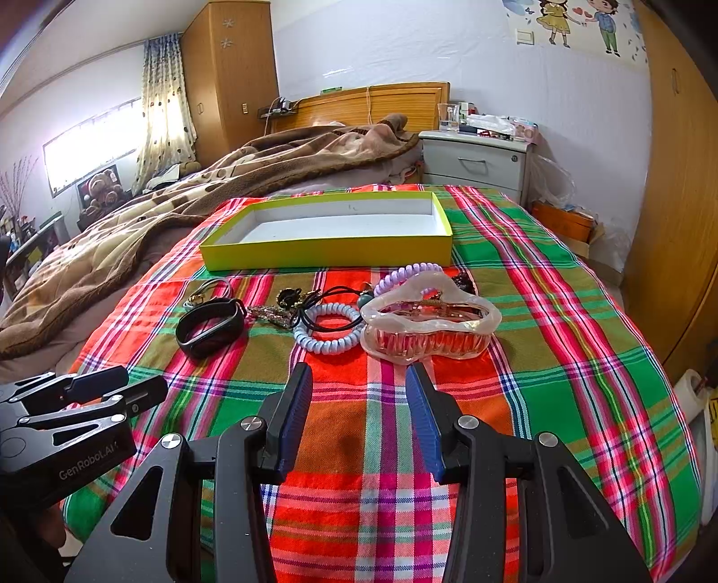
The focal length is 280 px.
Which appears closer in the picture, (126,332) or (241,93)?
(126,332)

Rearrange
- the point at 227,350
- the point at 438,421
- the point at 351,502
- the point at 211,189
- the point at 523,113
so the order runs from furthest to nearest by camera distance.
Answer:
the point at 523,113 → the point at 211,189 → the point at 227,350 → the point at 351,502 → the point at 438,421

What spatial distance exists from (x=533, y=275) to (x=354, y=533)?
265 mm

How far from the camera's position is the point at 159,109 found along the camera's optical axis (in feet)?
5.015

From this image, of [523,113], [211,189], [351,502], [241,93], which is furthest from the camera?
[241,93]

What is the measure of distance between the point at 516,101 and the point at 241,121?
6.038 feet

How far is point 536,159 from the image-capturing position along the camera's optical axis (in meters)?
0.851

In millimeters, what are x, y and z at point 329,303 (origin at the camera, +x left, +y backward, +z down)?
(22, -217, 2)

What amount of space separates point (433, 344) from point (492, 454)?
0.346ft

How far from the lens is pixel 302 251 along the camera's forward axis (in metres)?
0.263

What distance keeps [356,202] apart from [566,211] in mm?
1031

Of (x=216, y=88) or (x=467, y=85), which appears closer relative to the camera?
(x=467, y=85)

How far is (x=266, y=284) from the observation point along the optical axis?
10.13 inches

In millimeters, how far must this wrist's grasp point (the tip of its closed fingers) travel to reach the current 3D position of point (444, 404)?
52

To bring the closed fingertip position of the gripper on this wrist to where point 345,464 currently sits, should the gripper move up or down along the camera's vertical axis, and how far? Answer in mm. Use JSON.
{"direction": "down", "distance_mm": 45}

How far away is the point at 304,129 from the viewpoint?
51.54 inches

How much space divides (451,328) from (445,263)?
4.66 inches

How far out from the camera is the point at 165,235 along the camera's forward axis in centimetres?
49.1

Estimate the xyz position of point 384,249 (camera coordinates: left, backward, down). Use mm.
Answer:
(-25, -252, -48)

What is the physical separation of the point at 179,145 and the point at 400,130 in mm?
2164

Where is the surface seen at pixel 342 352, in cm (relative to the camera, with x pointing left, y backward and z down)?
(1.0, -18.1, 3.4)

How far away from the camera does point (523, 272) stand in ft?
0.784

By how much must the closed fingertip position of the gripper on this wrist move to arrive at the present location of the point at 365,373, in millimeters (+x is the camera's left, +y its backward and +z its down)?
(-4, -38, 8)

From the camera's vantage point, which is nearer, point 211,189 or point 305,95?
point 211,189

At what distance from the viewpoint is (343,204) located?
0.377 metres

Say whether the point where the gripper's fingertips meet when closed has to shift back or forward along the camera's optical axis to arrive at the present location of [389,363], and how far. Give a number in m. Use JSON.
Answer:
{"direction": "forward", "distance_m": 0.044}

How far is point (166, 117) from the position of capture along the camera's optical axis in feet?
5.346
